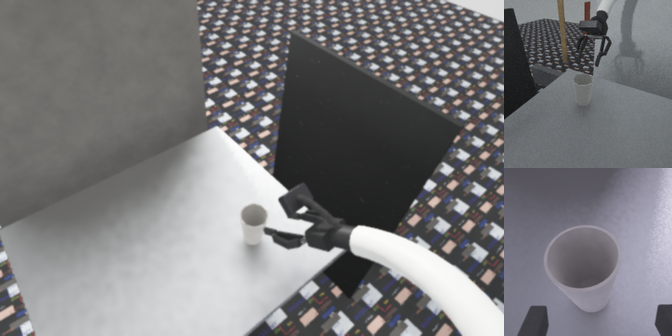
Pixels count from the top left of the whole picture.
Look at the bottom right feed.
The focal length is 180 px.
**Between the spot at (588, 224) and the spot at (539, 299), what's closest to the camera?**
the spot at (539, 299)

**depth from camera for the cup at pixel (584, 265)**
0.23m

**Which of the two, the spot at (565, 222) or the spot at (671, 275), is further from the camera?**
the spot at (565, 222)

